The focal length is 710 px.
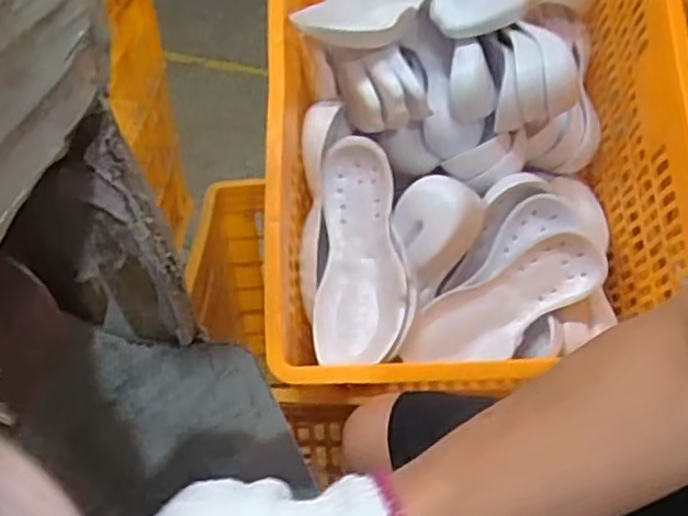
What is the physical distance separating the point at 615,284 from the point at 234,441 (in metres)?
0.63

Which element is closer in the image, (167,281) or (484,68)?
(167,281)

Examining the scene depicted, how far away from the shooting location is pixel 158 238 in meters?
0.50

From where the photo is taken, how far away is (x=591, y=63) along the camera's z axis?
108.8 centimetres

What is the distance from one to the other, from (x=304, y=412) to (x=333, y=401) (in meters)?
0.05

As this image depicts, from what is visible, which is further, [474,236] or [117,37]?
[474,236]

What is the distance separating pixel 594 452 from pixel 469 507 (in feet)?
0.23

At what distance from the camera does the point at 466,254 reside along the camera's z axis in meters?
0.94

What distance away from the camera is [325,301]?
881 mm

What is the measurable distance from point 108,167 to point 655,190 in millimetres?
651

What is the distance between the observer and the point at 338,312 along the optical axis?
2.859 feet

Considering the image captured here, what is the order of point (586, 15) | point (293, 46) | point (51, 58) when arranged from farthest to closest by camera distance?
point (586, 15), point (293, 46), point (51, 58)

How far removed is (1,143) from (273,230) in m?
0.47

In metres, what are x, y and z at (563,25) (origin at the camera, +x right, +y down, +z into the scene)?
(0.327, -0.346, 1.057)

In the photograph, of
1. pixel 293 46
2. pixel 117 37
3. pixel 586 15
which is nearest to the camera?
pixel 117 37

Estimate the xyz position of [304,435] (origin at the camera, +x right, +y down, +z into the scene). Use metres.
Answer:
(-0.050, 0.225, 0.907)

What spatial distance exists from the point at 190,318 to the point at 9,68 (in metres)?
0.28

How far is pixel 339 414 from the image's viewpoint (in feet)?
2.70

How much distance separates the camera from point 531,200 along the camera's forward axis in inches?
37.37

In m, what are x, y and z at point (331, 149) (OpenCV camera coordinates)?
(-0.016, -0.141, 0.927)

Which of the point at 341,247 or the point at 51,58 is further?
the point at 341,247

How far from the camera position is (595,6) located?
3.452 ft

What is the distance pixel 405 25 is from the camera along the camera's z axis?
2.936 ft
